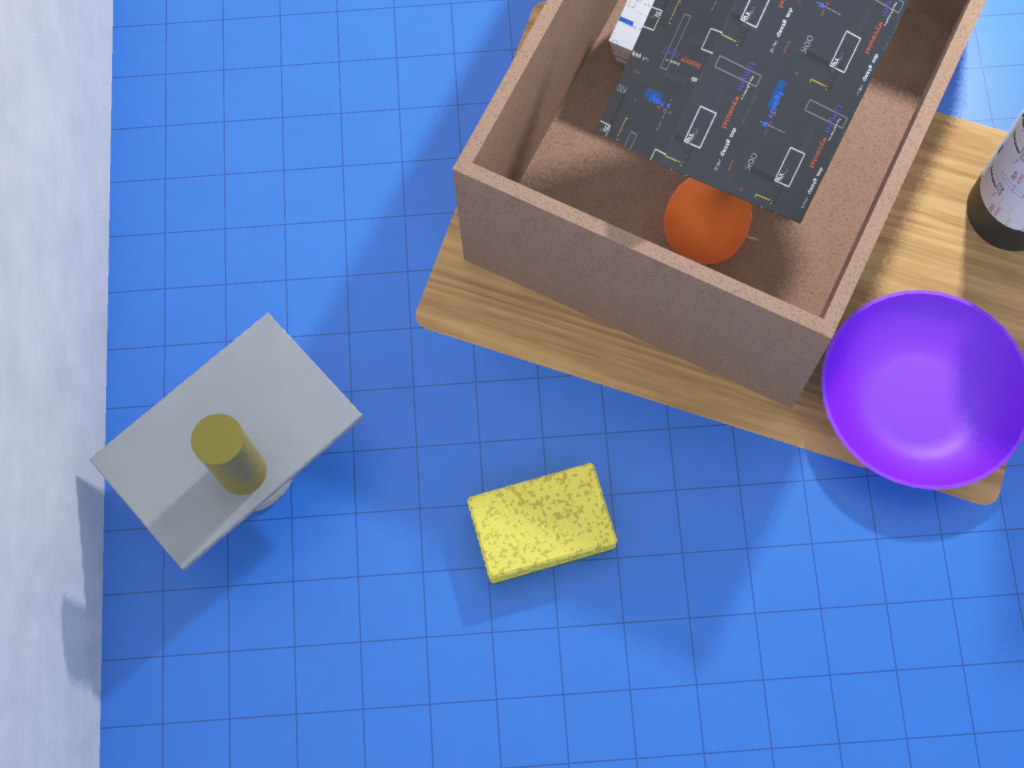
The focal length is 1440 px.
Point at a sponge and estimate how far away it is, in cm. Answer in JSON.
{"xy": [542, 523], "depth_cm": 112.1}
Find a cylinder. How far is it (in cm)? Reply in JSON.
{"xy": [228, 454], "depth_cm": 99.3}
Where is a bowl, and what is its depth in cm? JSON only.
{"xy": [925, 389], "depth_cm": 117.5}
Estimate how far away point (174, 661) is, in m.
1.12
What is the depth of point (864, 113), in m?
1.25
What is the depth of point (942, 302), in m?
1.17
